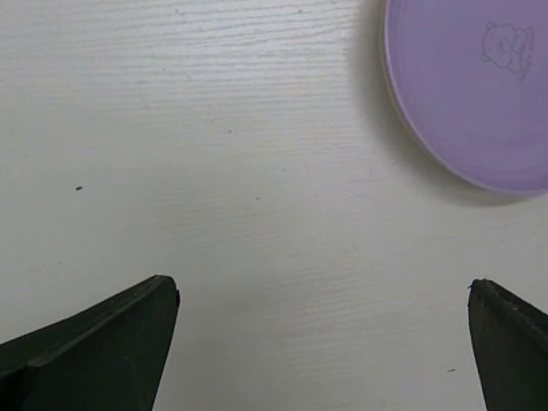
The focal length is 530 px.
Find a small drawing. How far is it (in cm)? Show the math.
Position in the image: (508, 45)
Opposite edges: (505, 68), (510, 24)
Size in the image = √((510 - 505)² + (68 - 24)²) = 44 px
Real size ≈ 3.1 cm
Depth = focal length × real size / size in the image = 530 × 3.1 / 44 = 37.3 cm
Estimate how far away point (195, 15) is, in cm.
32.4
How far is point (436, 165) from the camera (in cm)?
37.4
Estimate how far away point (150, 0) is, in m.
0.317
